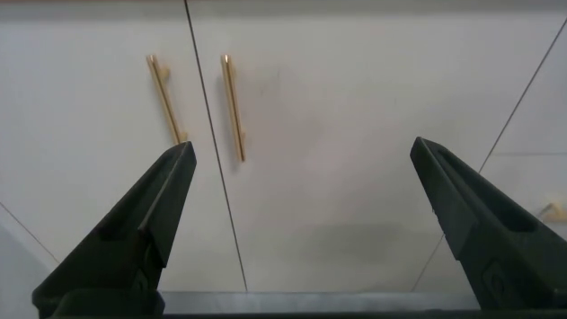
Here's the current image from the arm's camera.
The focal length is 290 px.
Depth estimate for the spot at pixel 244,54, please. Report lengths in inches. Answer in a sentence.

The camera sees the spot at pixel 244,54 at a depth of 13.2 inches.

Determine the distance from the spot at pixel 91,105 to the spot at pixel 91,96. Report lengths in inches. Answer in a sentence.

The spot at pixel 91,96 lies at a distance from the spot at pixel 91,105 of about 0.6 inches.

I'd like the distance from the camera to the spot at pixel 374,305. Report lengths in inches. Answer in a sentence.

Along the camera's viewing axis, the spot at pixel 374,305 is 32.2 inches out.

Between the spot at pixel 91,96 and the spot at pixel 14,219, which is nearer the lens? Answer in a sentence.

Between the spot at pixel 14,219 and the spot at pixel 91,96, the one more in the foreground is the spot at pixel 91,96.

need distance the spot at pixel 234,109 to the spot at pixel 314,129
Report lengths in inches. Answer in a sentence.

The distance separating the spot at pixel 234,109 and the spot at pixel 314,129 is roughly 4.5 inches.

does the spot at pixel 234,109 exceed 8 inches in distance from the camera

yes

What's the camera's distance to the spot at pixel 314,129, in inches? Answer in a sentence.

In camera coordinates, the spot at pixel 314,129 has a depth of 16.1 inches.

The spot at pixel 374,305 from the spot at pixel 244,54, distance, in inches? Answer in a sentence.

The real-world distance between the spot at pixel 374,305 and the spot at pixel 244,54 is approximately 30.7 inches.

